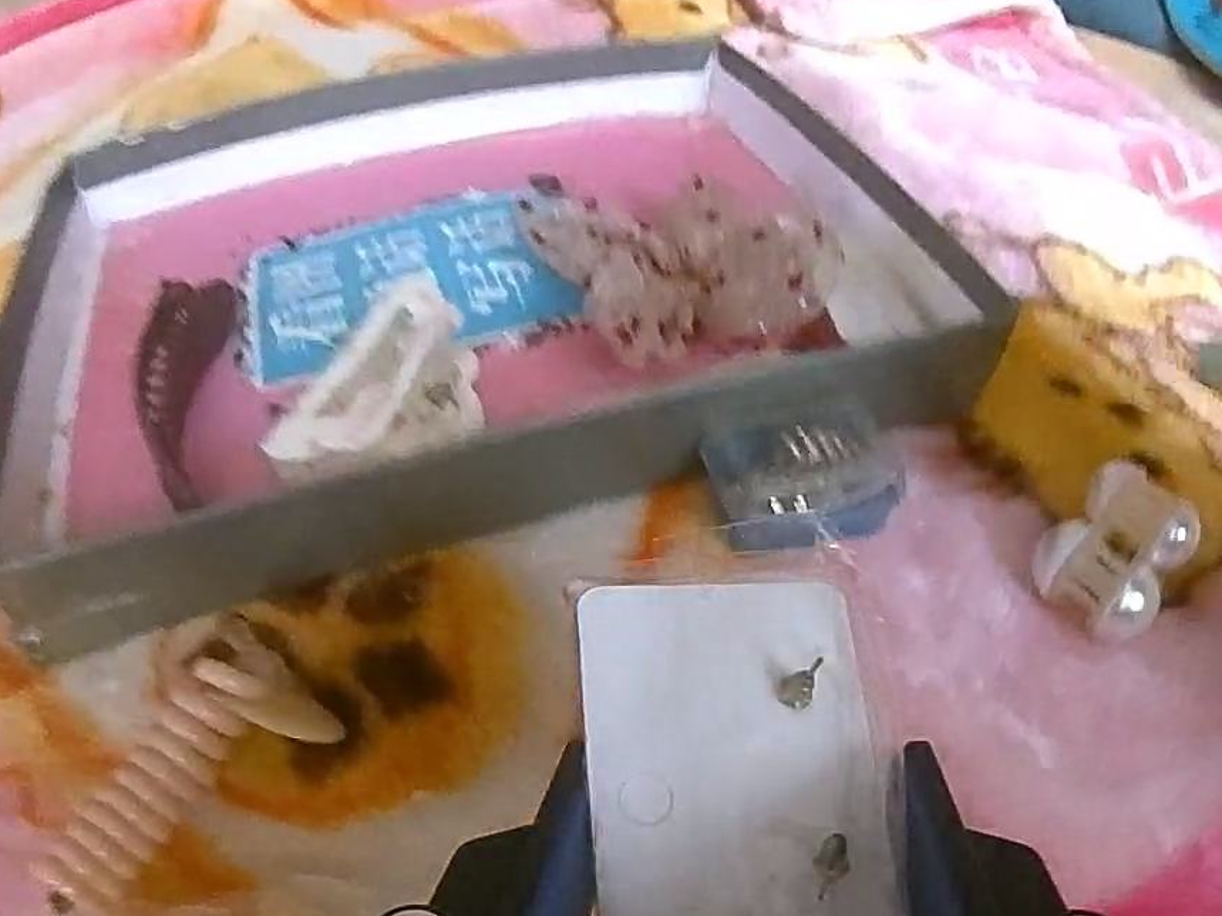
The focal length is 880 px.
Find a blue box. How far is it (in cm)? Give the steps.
Location: (803, 480)
Edge pixels: (717, 500), (900, 457)
Span in pixels = √((900 − 717)² + (500 − 457)²) = 188 px
Real span ≈ 4.8 cm
Distance from the camera = focal length × real span ÷ span in pixels = 880 × 4.8 ÷ 188 = 22.5 cm
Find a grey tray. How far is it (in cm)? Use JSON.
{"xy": [461, 522], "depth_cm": 20.7}
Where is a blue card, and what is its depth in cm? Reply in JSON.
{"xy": [310, 310], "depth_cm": 25.7}
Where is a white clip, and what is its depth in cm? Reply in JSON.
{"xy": [369, 373], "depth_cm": 20.9}
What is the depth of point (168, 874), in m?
0.147
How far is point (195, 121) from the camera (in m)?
0.275
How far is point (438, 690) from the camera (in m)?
0.185
